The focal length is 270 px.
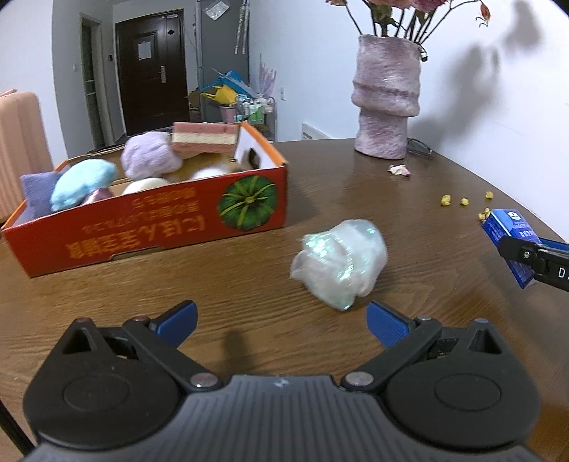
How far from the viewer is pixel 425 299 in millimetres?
198

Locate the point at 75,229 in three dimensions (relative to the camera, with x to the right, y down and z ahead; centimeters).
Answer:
(-19.7, -0.8, 19.7)

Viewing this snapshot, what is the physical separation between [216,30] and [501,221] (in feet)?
9.674

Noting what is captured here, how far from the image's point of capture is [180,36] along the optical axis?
123.37 inches

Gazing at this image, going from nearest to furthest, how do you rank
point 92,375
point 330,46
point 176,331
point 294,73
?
1. point 92,375
2. point 176,331
3. point 330,46
4. point 294,73

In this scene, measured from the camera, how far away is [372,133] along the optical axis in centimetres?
45.2

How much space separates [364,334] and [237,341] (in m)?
0.090

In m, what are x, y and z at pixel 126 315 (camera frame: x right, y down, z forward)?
(-0.126, 0.063, 0.182)

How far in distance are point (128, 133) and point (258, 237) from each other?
476.6 centimetres

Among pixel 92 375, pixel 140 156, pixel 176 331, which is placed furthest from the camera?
pixel 140 156

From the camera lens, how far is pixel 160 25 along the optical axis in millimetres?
2873

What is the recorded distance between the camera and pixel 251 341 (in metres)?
0.172

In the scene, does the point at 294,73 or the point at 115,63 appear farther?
the point at 115,63

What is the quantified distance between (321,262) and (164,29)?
15.573 feet

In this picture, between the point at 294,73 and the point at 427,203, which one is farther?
the point at 294,73

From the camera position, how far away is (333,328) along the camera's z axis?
0.592 feet

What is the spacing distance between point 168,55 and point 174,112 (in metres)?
1.043

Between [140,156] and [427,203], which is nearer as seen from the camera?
[140,156]

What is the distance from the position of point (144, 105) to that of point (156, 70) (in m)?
0.634

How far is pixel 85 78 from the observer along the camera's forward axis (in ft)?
7.203

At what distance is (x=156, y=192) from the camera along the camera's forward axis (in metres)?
0.209

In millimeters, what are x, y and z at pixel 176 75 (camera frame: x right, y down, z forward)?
(-1743, -2663, 3532)

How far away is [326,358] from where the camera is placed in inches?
6.35
